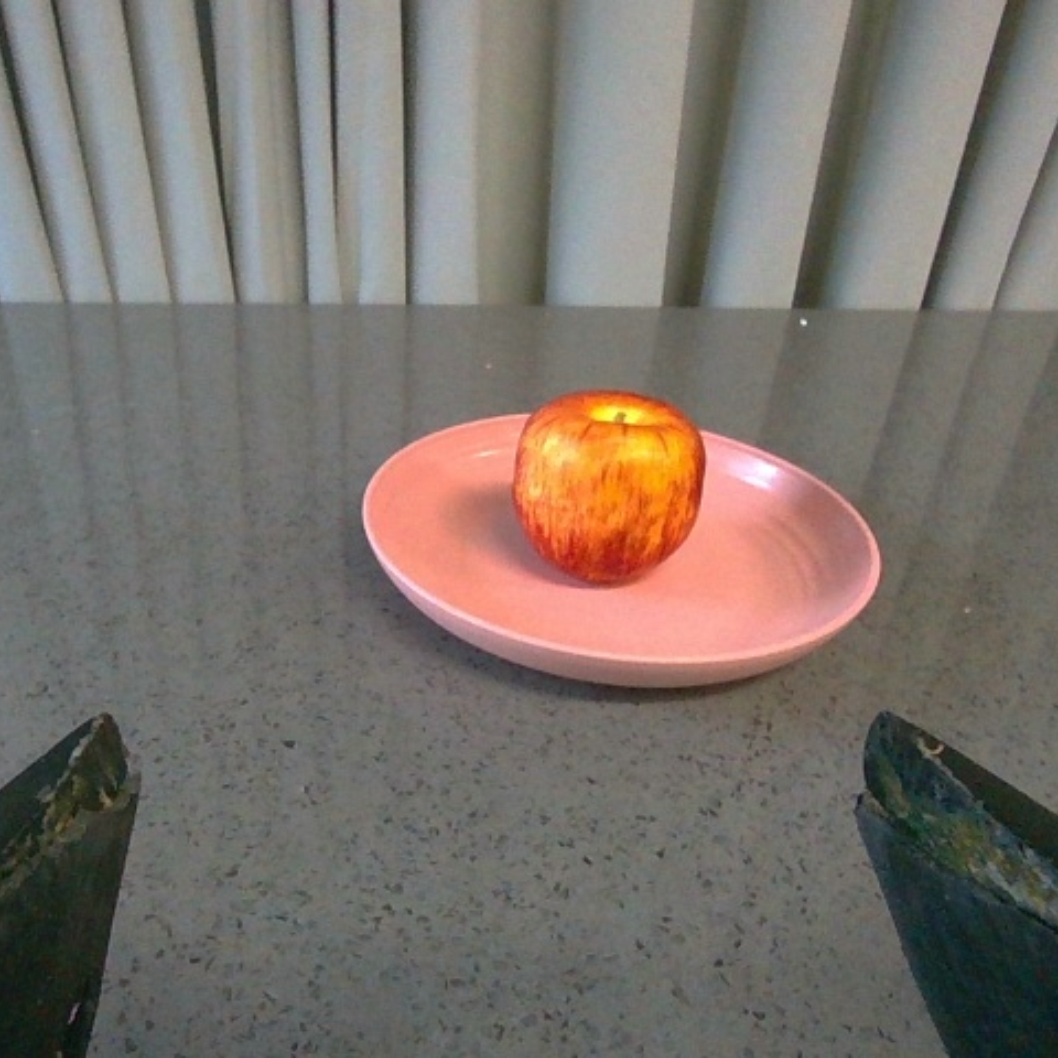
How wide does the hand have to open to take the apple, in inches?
~2.7 inches
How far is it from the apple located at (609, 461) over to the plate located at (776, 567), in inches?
~3.8 inches
